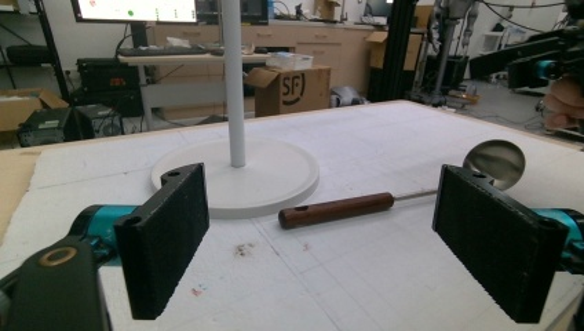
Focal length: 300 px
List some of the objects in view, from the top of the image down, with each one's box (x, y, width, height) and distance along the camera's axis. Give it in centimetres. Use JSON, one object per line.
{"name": "wooden drawer cabinet", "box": [241, 26, 55, 21], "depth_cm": 272.1}
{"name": "wooden drawer cabinet", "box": [291, 26, 52, 17], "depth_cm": 292.1}
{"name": "wooden drawer cabinet", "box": [340, 29, 31, 66], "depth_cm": 330.6}
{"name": "brown cardboard box", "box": [366, 32, 55, 38], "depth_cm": 322.1}
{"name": "wooden drawer cabinet", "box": [295, 43, 47, 43], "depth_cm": 312.5}
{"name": "brown cardboard box", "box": [245, 66, 86, 51], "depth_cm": 198.4}
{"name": "brown cardboard box", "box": [0, 88, 69, 43], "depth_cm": 206.7}
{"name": "black computer case", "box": [17, 108, 77, 40], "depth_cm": 139.0}
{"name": "white round-base stand", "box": [152, 138, 168, 81], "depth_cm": 36.9}
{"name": "ladle with wooden handle", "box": [278, 139, 248, 90], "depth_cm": 36.6}

